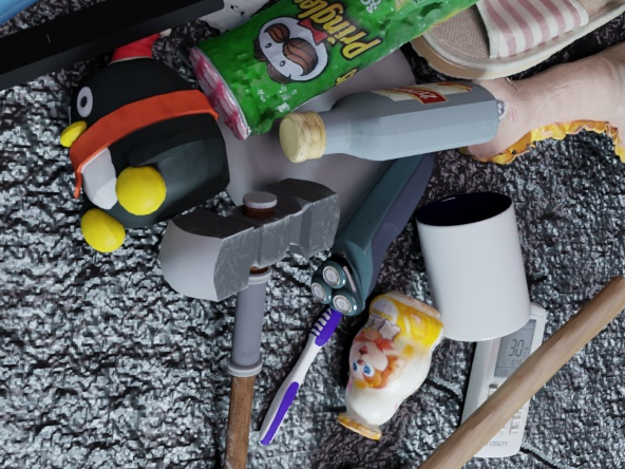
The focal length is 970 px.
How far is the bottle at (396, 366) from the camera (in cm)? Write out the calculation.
Edges: (417, 299), (356, 432)
Actual size across the view ≈ 11.3 cm
Size in the image = √((417 - 356)² + (432 - 299)²) = 146 px
Distance from the camera = focal length · actual size / size in the image = 970 · 11.3 / 146 = 75.1 cm
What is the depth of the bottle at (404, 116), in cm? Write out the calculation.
Edges: (279, 140), (502, 108)
Actual size across the view ≈ 16.5 cm
Size in the image = √((502 - 279)² + (140 - 108)²) = 225 px
Distance from the camera = focal length · actual size / size in the image = 970 · 16.5 / 225 = 71.1 cm
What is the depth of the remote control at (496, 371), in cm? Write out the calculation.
Edges: (531, 302), (499, 458)
Actual size across the view ≈ 13.8 cm
Size in the image = √((531 - 499)² + (458 - 302)²) = 159 px
Distance from the camera = focal length · actual size / size in the image = 970 · 13.8 / 159 = 84.2 cm
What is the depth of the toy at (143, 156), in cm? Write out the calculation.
Edges: (116, 49), (199, 204)
Actual size across the view ≈ 11.2 cm
Size in the image = √((199 - 116)² + (204 - 49)²) = 176 px
Distance from the camera = focal length · actual size / size in the image = 970 · 11.2 / 176 = 61.7 cm
